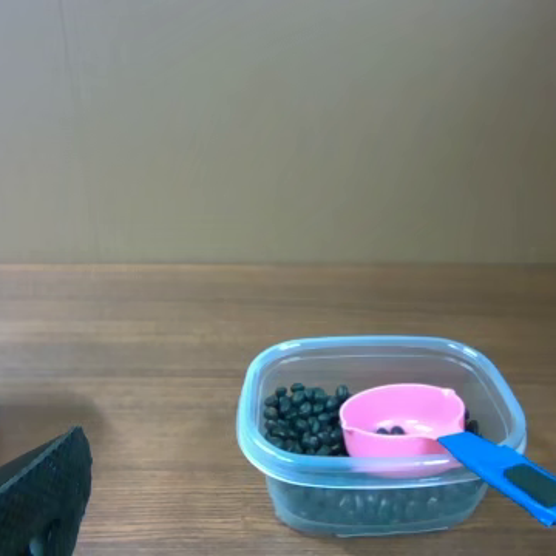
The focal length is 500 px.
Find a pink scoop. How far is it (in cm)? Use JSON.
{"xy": [420, 408], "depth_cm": 32.5}
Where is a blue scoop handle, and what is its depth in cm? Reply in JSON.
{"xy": [527, 484], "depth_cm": 21.2}
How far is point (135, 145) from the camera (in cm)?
56.2
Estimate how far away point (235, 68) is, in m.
0.536
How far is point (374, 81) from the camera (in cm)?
55.3
